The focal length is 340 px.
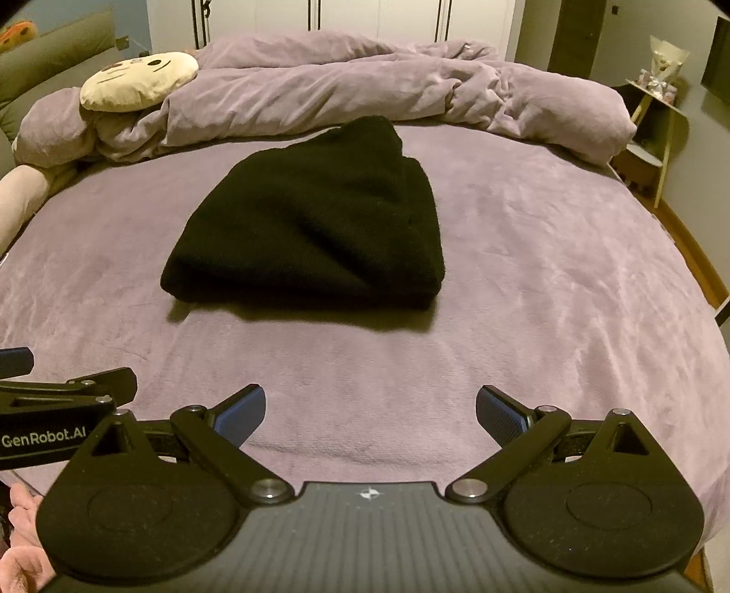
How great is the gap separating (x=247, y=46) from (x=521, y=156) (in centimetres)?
84.2

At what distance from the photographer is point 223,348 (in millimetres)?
307

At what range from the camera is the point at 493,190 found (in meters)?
0.51

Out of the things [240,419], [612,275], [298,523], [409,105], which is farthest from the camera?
[409,105]

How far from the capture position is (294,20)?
155.1cm

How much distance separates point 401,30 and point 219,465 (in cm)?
237.1

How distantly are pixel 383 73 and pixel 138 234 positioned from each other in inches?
23.09

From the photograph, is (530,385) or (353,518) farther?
(530,385)

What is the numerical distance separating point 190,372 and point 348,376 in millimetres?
151

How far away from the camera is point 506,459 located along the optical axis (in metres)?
0.07

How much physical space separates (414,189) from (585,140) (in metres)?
0.53

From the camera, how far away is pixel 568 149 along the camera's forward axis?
25.16 inches

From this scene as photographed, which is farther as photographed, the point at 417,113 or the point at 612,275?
the point at 417,113

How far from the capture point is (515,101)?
630 millimetres

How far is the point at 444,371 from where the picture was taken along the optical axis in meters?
0.30

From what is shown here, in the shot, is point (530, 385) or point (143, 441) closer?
point (143, 441)

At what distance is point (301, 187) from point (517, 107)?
59.3 cm

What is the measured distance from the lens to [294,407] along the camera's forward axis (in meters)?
0.27

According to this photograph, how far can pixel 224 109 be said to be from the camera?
1.935 ft

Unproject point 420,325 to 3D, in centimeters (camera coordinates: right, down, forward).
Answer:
(5.0, 1.7, 33.3)

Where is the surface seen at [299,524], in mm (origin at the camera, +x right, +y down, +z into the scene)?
(-11, 36, 47)

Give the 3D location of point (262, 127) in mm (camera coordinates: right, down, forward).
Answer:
(-225, -381, 624)

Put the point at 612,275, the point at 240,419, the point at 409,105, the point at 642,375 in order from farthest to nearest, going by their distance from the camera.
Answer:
the point at 409,105, the point at 612,275, the point at 642,375, the point at 240,419
